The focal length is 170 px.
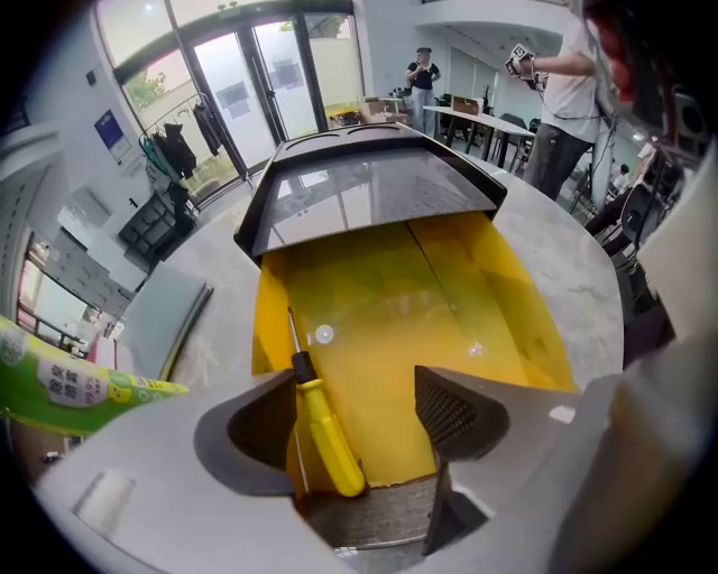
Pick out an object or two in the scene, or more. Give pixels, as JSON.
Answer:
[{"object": "yellow-handled screwdriver", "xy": [327, 432]}, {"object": "bottle", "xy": [67, 381]}]

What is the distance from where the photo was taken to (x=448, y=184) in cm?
12.8

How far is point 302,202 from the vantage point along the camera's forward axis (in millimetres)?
134

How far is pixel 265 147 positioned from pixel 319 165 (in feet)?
10.666

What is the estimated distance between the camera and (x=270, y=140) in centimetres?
208.6

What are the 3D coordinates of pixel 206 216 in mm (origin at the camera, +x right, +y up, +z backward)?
(-2142, 953, -1807)

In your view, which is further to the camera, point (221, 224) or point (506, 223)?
point (221, 224)

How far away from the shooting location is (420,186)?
0.422 ft

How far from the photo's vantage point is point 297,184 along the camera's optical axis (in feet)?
0.500

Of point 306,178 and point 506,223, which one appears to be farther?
point 506,223

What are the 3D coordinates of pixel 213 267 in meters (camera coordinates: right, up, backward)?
(-0.201, 0.023, -0.191)

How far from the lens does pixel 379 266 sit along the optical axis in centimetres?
16.0

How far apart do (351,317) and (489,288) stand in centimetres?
13.2

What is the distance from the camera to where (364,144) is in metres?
0.169

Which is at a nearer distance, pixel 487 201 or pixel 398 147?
pixel 487 201

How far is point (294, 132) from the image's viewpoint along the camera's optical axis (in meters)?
2.199

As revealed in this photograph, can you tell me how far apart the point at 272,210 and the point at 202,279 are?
0.516ft

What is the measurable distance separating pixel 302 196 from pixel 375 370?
0.159 m
